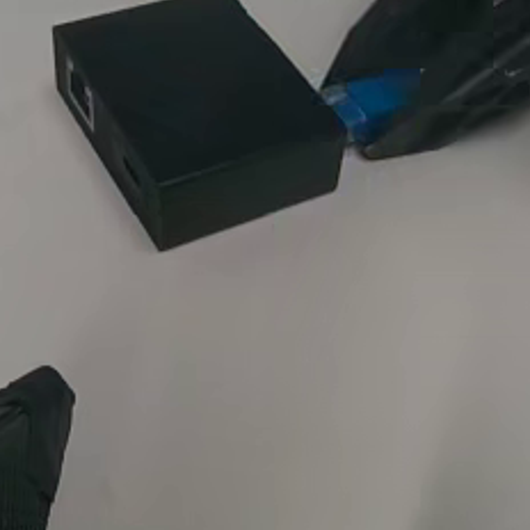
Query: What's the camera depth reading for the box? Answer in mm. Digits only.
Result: 189
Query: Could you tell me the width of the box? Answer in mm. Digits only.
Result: 49
